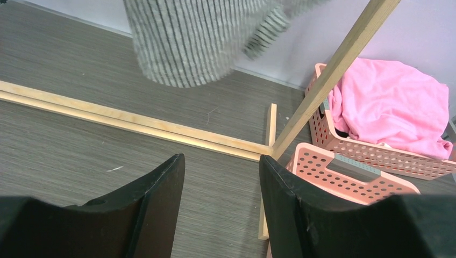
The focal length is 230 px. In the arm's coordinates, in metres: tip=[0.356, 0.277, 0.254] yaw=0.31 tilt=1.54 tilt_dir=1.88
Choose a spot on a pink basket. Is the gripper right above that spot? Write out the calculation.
Pink basket: at (396, 161)
Where the gripper would land: (193, 245)
Error right in the image: about 0.370 m
Error up in the image: about 0.149 m
Image right, in the arm's axes = (cos(yaw), sin(yaw)) = (cos(0.31), sin(0.31)) = (0.952, 0.305)
Image up, in the arm's axes = (-sin(yaw), cos(yaw)) = (-0.305, 0.952)
Move = error right * image right + error up * image up = 0.370 * (0.952, 0.305) + 0.149 * (-0.305, 0.952) = (0.307, 0.255) m
Target = tip + move = (0.356, 0.277) + (0.307, 0.255) = (0.663, 0.532) m
Length of the move = sqrt(0.307^2 + 0.255^2) = 0.399 m
Lined up (within 0.02 m)? 0.399 >= 0.02, so no
